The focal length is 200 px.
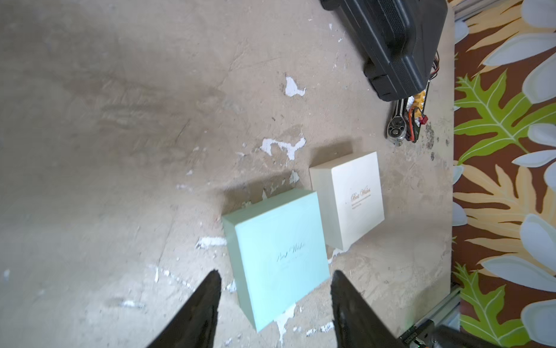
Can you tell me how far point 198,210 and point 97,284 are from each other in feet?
0.26

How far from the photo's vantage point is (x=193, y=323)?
6.6 centimetres

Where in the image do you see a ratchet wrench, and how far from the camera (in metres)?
(397, 127), 0.332 metres

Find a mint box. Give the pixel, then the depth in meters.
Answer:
(282, 257), 0.186 meters

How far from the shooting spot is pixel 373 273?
1.086 feet

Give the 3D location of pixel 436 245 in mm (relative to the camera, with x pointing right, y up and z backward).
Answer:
(377, -159, -477)

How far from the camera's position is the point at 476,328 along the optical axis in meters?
0.54

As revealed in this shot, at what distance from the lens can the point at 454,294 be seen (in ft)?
1.79

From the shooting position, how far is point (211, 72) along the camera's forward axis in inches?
7.13

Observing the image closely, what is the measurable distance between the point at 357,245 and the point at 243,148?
0.23 metres

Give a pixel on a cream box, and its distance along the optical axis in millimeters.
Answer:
(351, 198), 239 millimeters

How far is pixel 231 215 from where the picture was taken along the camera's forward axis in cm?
18.6

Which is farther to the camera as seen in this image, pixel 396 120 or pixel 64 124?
pixel 396 120

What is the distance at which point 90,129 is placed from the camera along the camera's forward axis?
137 millimetres

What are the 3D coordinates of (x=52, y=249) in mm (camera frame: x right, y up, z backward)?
(-145, -45, -129)

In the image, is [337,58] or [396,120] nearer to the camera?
[337,58]

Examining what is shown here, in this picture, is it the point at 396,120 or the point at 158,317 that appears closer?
the point at 158,317

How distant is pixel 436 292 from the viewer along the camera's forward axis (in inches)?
18.84

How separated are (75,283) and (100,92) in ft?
0.40

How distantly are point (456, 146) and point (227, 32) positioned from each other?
70.0 cm
